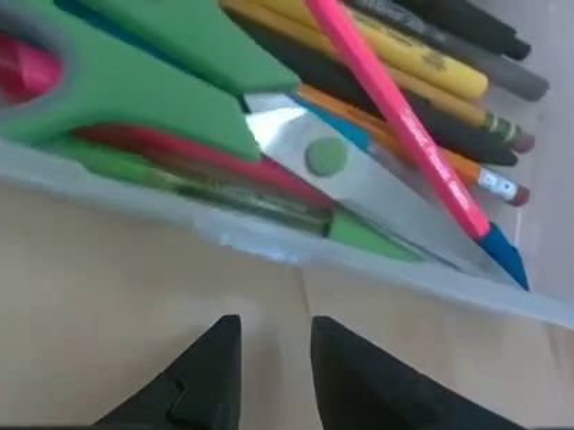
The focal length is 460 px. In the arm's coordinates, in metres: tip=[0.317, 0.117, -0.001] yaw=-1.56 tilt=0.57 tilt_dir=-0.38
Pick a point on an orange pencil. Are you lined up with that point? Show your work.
Orange pencil: pixel (473, 172)
Going straight down, the gripper lands at: (257, 332)
Offset right in the picture ~ 0.061 m
Offset up in the picture ~ 0.046 m
Picture right, in the arm's axes = (cos(yaw), sin(yaw)) = (cos(-1.56), sin(-1.56)) = (0.011, -1.000)
Picture up, in the arm's axes = (-sin(yaw), cos(yaw)) = (1.000, 0.011)
Move = offset right * picture right + offset up * picture up = 0.061 * (0.011, -1.000) + 0.046 * (1.000, 0.011) = (0.047, -0.060) m
Goal = tip + move = (0.317, 0.117) + (0.047, -0.060) = (0.364, 0.057) m
Length of the move = sqrt(0.047**2 + (-0.060)**2) = 0.076 m
Lined up (within 0.02 m)? 0.076 >= 0.02, so no
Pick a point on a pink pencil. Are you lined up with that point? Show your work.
Pink pencil: pixel (445, 181)
Going straight down, the gripper lands at: (257, 332)
Offset right in the picture ~ 0.039 m
Offset up in the picture ~ 0.038 m
Picture right, in the arm's axes = (cos(yaw), sin(yaw)) = (cos(-1.56), sin(-1.56)) = (0.011, -1.000)
Picture up, in the arm's axes = (-sin(yaw), cos(yaw)) = (1.000, 0.011)
Move = offset right * picture right + offset up * picture up = 0.039 * (0.011, -1.000) + 0.038 * (1.000, 0.011) = (0.038, -0.039) m
Goal = tip + move = (0.317, 0.117) + (0.038, -0.039) = (0.355, 0.078) m
Length of the move = sqrt(0.038**2 + (-0.039)**2) = 0.054 m
Lined up (within 0.02 m)? 0.054 >= 0.02, so no
